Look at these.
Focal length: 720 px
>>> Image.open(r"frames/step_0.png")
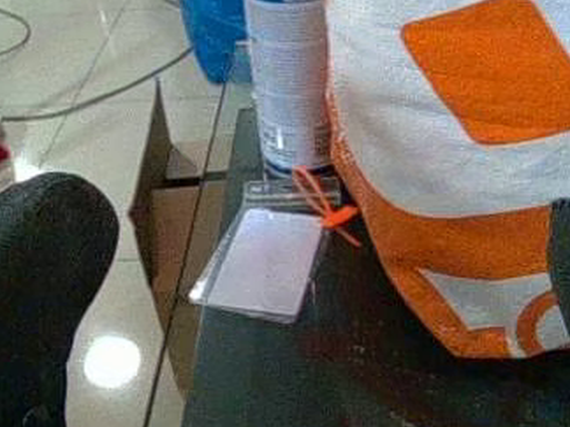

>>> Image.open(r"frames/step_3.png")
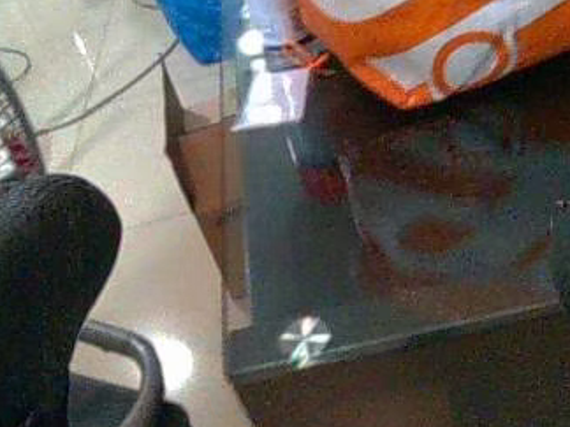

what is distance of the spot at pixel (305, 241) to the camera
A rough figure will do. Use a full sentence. The camera depth at the spot at pixel (305, 241) is 0.47 m.
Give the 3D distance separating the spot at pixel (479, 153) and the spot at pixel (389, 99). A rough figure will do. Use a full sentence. The distance of the spot at pixel (479, 153) from the spot at pixel (389, 99) is about 0.08 m.
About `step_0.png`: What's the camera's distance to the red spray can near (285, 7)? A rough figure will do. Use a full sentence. The z-distance from the camera to the red spray can near (285, 7) is 0.37 m.
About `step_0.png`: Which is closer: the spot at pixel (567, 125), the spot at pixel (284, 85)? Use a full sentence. Of the spot at pixel (567, 125) and the spot at pixel (284, 85), the lower depth value goes to the spot at pixel (567, 125).
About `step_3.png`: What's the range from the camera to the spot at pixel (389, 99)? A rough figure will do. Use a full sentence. Looking through the camera, the spot at pixel (389, 99) is about 0.52 m away.
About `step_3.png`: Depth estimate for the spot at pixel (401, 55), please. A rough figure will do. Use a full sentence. The spot at pixel (401, 55) sits 0.50 m from the camera.
